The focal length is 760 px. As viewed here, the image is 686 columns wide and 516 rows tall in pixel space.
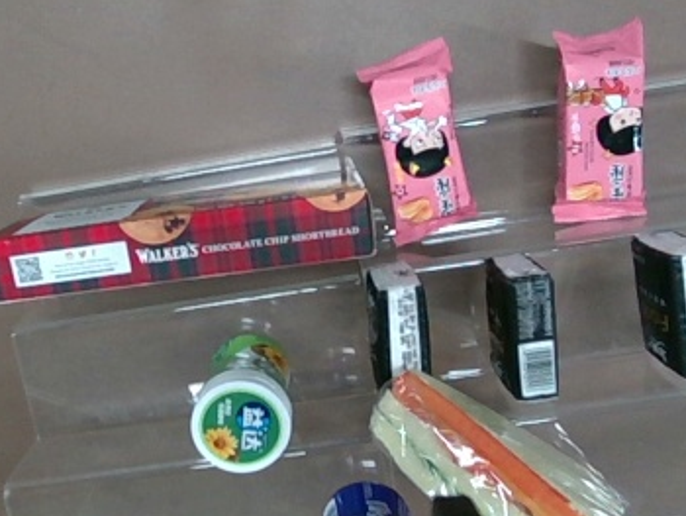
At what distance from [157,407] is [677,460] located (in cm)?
40.4

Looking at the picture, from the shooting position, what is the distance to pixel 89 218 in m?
0.468

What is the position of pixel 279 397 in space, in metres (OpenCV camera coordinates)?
(-0.035, 0.075, 0.409)

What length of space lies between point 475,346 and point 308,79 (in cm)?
23.4

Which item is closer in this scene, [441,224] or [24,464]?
[441,224]

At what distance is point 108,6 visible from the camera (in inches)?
20.43

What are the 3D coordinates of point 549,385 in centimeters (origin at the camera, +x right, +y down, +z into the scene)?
(11.5, 7.2, 44.1)

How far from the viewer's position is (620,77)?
0.481 metres

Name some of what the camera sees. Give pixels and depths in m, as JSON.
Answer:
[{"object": "green-lidded jar", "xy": [244, 416], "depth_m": 0.405}, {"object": "red cookie box", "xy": [179, 256], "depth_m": 0.445}]

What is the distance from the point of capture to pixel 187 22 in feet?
1.721

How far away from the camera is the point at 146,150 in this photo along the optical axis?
1.775 ft

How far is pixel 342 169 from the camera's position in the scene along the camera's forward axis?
1.726ft

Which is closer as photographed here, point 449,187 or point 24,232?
point 24,232

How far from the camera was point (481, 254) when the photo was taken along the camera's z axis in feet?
1.585

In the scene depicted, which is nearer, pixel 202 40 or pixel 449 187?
pixel 449 187

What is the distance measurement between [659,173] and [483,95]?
5.49 inches

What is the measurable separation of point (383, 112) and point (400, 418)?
0.190 meters

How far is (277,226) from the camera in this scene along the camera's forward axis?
1.456 feet
